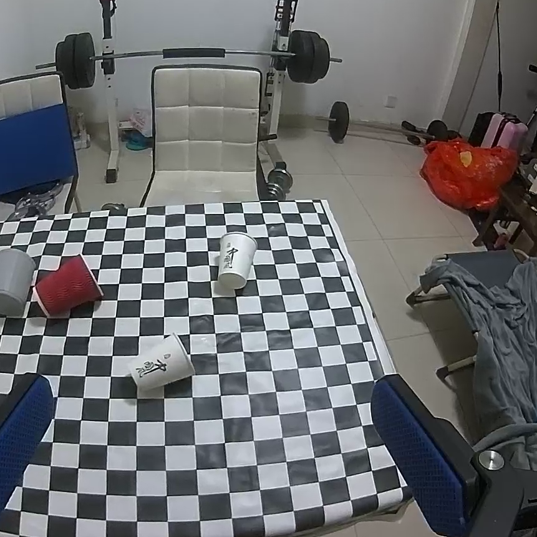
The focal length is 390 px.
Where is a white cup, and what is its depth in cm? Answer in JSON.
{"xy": [167, 362], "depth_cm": 57.1}
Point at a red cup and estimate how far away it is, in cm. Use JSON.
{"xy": [70, 286], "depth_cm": 65.2}
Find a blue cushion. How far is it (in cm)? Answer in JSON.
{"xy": [21, 151], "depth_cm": 135.4}
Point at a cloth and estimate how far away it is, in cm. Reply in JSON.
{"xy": [520, 365], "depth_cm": 114.6}
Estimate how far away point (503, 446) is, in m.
0.96
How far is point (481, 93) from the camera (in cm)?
244.9
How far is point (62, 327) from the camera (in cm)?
67.1
